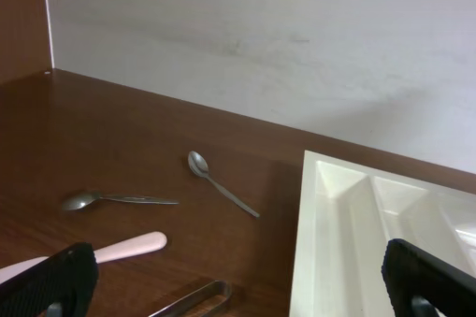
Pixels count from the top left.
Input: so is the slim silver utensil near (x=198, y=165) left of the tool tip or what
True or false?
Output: true
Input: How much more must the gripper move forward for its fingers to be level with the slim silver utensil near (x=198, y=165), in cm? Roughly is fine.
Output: around 31 centimeters
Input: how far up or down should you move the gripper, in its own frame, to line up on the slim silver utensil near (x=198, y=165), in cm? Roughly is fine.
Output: down 14 centimeters
